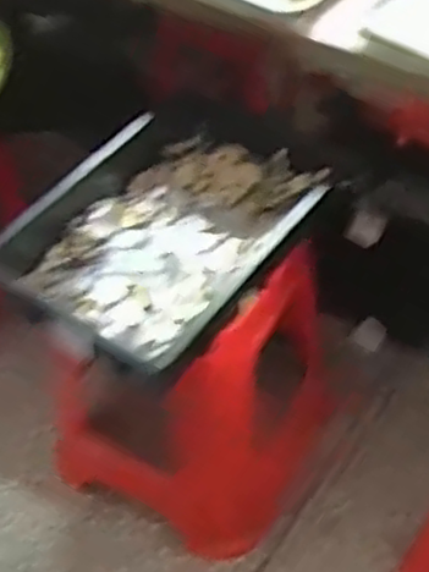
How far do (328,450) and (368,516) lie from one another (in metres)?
0.143

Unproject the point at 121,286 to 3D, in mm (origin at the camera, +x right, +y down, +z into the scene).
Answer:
(-122, 1, 1181)

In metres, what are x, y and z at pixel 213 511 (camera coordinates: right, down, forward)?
(-0.001, 0.388, 1.538)

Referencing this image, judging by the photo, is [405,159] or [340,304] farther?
[340,304]

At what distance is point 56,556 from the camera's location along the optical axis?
1.462m

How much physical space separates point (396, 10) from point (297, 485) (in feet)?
2.656

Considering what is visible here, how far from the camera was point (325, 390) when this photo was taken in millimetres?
1463

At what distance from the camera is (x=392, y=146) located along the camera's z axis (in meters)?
1.370

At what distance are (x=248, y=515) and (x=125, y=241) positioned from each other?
1.861ft

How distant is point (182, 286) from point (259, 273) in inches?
4.68

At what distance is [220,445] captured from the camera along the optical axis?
152.4 centimetres

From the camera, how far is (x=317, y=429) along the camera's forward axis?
4.903ft

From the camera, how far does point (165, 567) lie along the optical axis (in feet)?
4.692

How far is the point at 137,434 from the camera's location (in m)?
1.523

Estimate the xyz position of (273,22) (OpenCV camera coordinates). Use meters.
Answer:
(0.076, -0.341, 1.135)

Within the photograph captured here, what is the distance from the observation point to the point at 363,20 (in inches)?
45.67

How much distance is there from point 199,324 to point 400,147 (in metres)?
0.510

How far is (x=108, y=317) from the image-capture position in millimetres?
1150

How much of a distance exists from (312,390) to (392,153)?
15.98 inches
